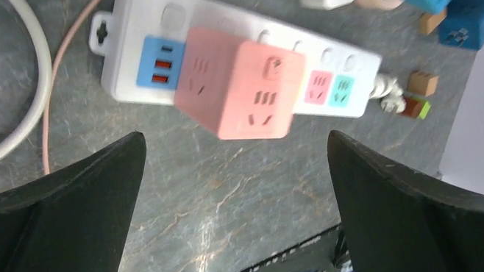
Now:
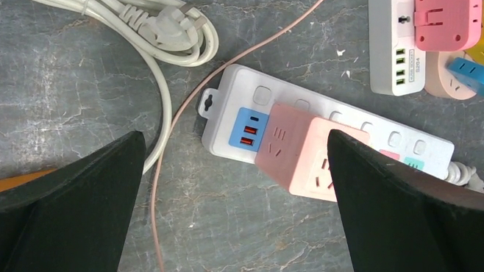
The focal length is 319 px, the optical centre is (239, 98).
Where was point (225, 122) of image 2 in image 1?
[128, 57]
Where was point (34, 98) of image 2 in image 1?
out of view
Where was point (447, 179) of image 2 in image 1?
[373, 91]
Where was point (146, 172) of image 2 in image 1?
[31, 136]
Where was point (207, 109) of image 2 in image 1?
[101, 42]
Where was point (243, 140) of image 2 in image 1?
[155, 77]
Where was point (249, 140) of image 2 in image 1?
[163, 77]
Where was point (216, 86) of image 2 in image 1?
[110, 9]
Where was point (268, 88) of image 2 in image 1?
[180, 8]
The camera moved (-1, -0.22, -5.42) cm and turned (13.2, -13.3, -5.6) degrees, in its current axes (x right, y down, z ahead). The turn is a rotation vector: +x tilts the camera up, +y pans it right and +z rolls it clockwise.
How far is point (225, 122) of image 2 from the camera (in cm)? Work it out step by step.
In image 1: (128, 57)
Lens distortion: small
Without the rotation = (128, 57) rotated by (-13.2, 13.3, 5.6) degrees = (207, 125)
Shift in x = 207 - 225 = -18 px
Pixels from centre = 207 - 239 = -32 px
Depth = (focal length * move right - pixels from centre * move ahead) / shift = (319 * (-1) - (-32) * (-5.42)) / (-18) = (-319 - 173.44) / (-18) = -492.44 / (-18) = 27.4 cm
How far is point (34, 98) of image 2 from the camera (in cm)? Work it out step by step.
In image 1: out of view, so can't triangulate
Estimated depth ~ 23.5 cm
